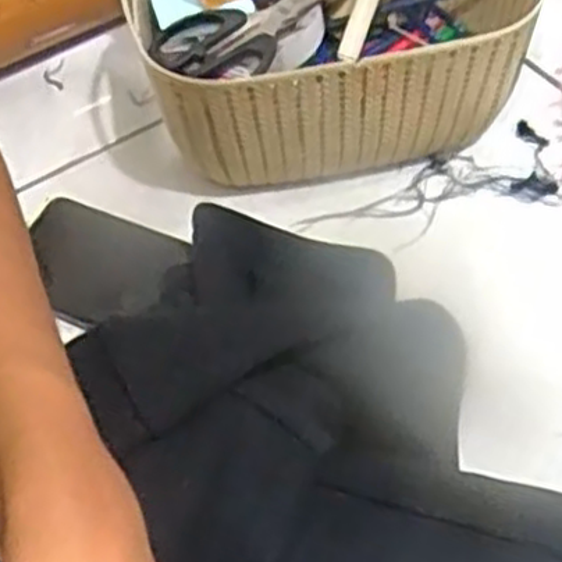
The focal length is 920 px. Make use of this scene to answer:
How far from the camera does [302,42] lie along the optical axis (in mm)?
613

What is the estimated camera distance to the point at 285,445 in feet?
1.130

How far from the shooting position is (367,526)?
1.108ft

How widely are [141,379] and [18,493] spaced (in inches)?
3.67

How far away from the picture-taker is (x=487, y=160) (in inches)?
23.88

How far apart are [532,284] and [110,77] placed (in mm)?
343

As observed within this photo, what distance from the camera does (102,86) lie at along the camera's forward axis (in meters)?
0.678

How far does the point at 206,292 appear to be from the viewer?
0.399 metres

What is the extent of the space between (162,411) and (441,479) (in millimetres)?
108

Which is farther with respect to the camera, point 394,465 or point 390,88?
point 390,88

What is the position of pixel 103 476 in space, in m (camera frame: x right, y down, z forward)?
(-0.049, 0.053, 0.256)

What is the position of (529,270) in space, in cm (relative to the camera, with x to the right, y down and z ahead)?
(14.7, -0.7, 55.3)

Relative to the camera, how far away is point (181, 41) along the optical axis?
60.5 cm

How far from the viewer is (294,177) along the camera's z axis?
59.6 centimetres

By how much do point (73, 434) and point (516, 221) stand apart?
38.8cm

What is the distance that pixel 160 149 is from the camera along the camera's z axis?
62.5 centimetres

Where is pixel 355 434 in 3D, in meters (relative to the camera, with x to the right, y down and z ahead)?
(0.028, 0.057, 0.355)

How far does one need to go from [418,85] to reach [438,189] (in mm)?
79

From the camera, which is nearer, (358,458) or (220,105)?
(358,458)

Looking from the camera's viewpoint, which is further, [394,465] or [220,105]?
[220,105]

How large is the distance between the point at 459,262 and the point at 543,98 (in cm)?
15.5
